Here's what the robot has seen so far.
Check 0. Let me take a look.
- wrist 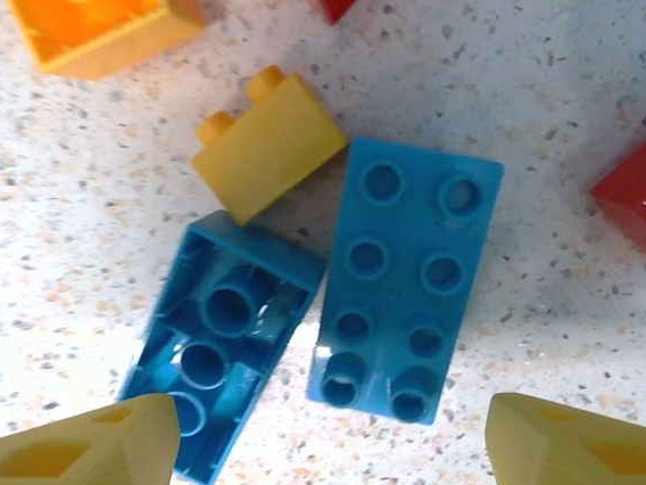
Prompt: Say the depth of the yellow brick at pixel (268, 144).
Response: 98 mm

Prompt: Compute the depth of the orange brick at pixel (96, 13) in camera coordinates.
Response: 96 mm

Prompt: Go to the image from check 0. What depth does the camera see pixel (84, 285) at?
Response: 130 mm

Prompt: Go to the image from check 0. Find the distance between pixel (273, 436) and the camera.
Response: 135 mm

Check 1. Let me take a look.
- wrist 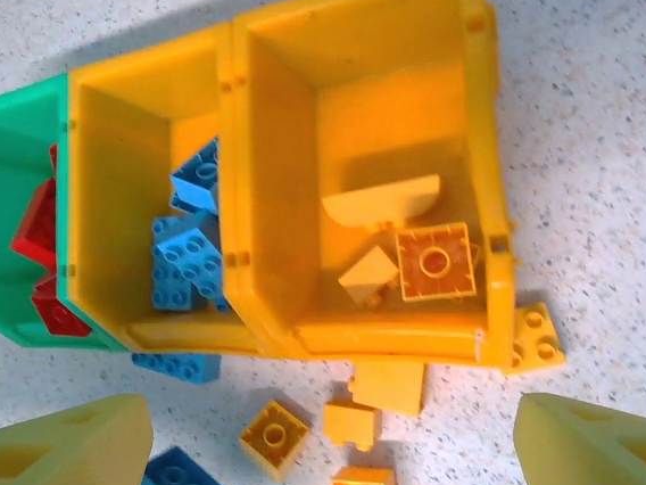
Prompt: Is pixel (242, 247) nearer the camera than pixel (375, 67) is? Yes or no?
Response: Yes

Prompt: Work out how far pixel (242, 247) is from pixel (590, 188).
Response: 177 mm

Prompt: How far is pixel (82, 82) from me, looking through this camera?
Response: 269 mm

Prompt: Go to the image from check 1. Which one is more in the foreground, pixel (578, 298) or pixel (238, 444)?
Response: Pixel (578, 298)

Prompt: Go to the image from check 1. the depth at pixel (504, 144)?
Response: 243 mm

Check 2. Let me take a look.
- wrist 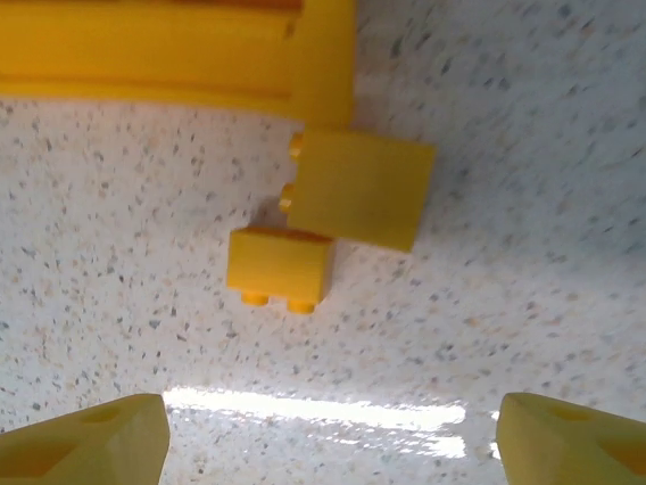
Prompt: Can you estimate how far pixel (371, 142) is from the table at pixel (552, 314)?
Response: 78 mm

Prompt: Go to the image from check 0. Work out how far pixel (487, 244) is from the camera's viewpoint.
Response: 113 mm

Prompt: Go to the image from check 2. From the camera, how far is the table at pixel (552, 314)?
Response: 138 mm

